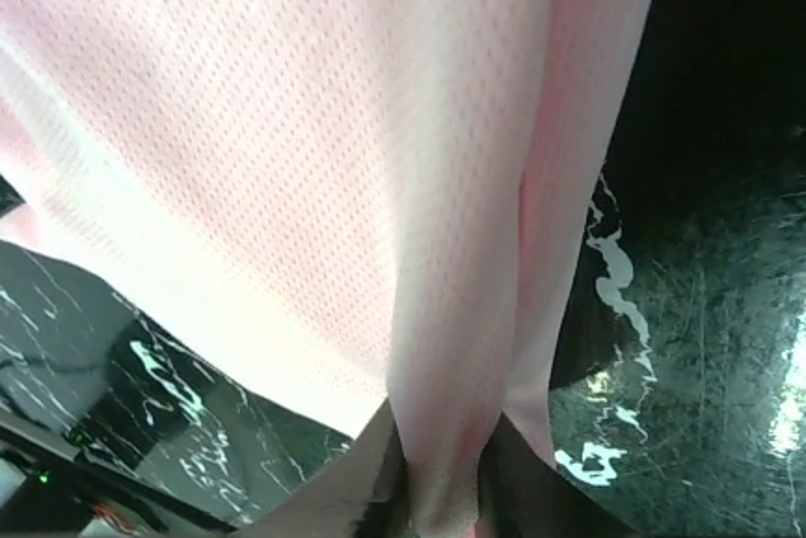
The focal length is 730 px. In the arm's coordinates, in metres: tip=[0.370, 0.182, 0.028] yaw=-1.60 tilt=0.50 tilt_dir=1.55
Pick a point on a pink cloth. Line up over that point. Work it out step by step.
Pink cloth: at (304, 99)
Going straight down, the gripper lands at: (487, 340)
Offset right in the picture ≈ -0.032 m
Offset up in the picture ≈ 0.057 m
Picture right, in the arm's axes = (cos(yaw), sin(yaw)) = (cos(-1.60), sin(-1.60)) = (-0.029, -1.000)
Picture up, in the arm's axes = (-sin(yaw), cos(yaw)) = (1.000, -0.029)
Move = offset right × picture right + offset up × picture up = -0.032 × (-0.029, -1.000) + 0.057 × (1.000, -0.029) = (0.058, 0.030) m
New position = tip + move = (0.370, 0.182) + (0.058, 0.030) = (0.428, 0.212) m
Length of the move = √(0.058² + 0.030²) = 0.065 m
Lined up already (within 0.02 m)? 0.065 ≥ 0.02, so no
